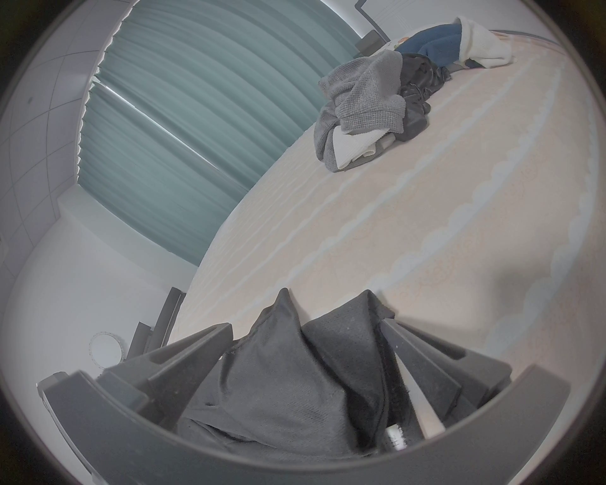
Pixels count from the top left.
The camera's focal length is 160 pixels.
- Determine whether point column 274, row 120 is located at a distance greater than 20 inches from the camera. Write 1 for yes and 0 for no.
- 1
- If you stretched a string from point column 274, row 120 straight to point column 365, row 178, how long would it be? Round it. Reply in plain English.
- Between point column 274, row 120 and point column 365, row 178, the distance is 54 inches.
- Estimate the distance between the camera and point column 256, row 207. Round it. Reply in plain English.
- From where the picture was taken, point column 256, row 207 is about 25 inches away.
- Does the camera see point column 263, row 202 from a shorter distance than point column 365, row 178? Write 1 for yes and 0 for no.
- 0
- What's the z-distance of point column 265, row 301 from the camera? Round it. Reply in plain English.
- Measured from the camera, point column 265, row 301 is 9 inches away.
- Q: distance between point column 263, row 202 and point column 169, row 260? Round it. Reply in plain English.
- The real-world distance between point column 263, row 202 and point column 169, row 260 is approximately 94 inches.
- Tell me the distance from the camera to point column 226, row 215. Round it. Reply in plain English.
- The image puts point column 226, row 215 at a depth of 70 inches.
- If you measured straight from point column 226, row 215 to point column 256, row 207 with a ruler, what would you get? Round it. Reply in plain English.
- distance from point column 226, row 215 to point column 256, row 207 is roughly 53 inches
